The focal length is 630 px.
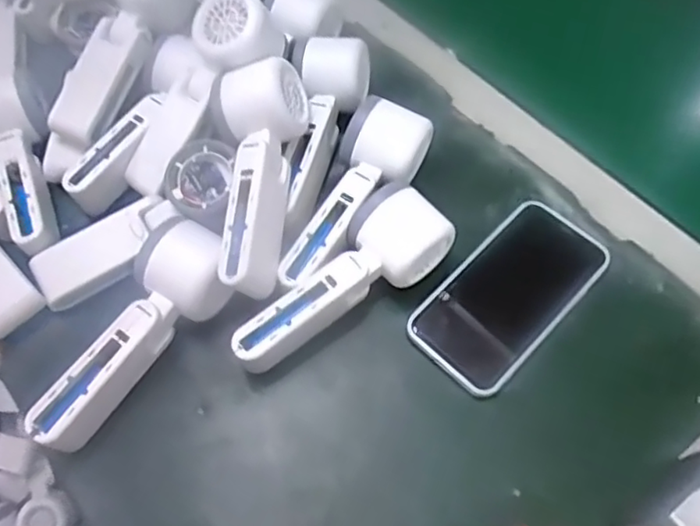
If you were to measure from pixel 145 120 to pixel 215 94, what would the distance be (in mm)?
71

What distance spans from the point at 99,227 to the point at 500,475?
1.014 ft

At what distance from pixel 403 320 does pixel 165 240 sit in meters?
0.17

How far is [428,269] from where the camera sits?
0.44 meters

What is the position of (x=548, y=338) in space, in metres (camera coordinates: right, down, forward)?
(0.130, 0.049, 0.421)

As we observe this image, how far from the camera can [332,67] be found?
0.48 m

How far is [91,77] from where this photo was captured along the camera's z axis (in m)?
0.46

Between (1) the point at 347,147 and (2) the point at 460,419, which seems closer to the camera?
(2) the point at 460,419

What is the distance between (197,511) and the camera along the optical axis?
387 mm

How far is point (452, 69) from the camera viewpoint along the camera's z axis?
54.2cm

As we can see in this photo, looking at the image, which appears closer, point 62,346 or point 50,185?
point 62,346

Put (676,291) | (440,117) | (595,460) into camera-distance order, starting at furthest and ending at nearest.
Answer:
1. (440,117)
2. (676,291)
3. (595,460)

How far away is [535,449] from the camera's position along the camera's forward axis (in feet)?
1.30

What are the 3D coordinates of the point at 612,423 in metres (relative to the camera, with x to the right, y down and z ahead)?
(0.163, 0.099, 0.403)

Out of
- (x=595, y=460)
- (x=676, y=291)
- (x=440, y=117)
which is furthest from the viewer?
(x=440, y=117)

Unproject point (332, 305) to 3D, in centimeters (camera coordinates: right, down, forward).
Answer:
(-1.2, 2.8, 41.1)

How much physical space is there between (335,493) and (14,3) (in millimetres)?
471

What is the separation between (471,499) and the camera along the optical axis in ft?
1.26

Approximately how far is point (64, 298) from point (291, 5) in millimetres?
290

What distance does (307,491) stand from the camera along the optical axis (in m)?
0.40

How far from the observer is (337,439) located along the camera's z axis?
1.339 ft

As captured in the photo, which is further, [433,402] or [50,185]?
[50,185]

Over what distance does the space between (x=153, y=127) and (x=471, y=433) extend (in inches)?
12.23
